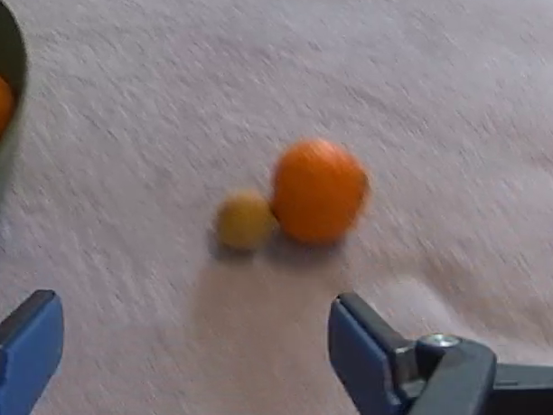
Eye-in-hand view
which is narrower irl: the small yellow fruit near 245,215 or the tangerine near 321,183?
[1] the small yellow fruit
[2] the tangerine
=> 1
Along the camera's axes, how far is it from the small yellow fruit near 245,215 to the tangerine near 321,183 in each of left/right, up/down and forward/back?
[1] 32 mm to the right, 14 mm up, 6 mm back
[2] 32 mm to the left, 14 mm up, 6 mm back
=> 1
